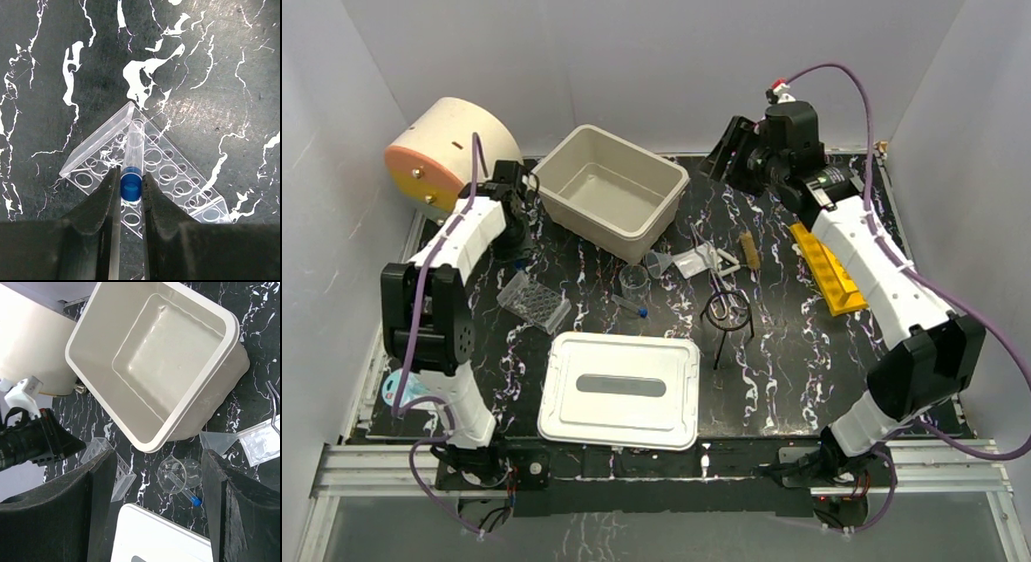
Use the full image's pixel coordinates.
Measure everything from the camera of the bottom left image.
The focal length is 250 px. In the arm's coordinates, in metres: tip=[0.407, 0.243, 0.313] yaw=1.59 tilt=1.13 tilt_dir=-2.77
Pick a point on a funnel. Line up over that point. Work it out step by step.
Funnel: at (215, 441)
Spot straight below the gripper: (276, 456)
Gap right in the picture ≈ -0.086 m
Gap up in the picture ≈ 0.026 m
Picture right, in the arm's axes = (cos(yaw), sin(yaw)) = (cos(1.59), sin(1.59)) = (-0.019, 1.000)
Picture up, in the arm's axes = (-sin(yaw), cos(yaw)) = (-1.000, -0.019)
Move = gap right × picture right + gap up × picture up = -0.086 × (-0.019, 1.000) + 0.026 × (-1.000, -0.019) = (-0.024, -0.086) m
Target = tip + move = (0.407, 0.243) + (-0.024, -0.086) = (0.383, 0.157) m
Distance to move = √((-0.024)² + (-0.086)²) = 0.089 m
Lined up already (within 0.02 m)? 0.089 ≥ 0.02, so no
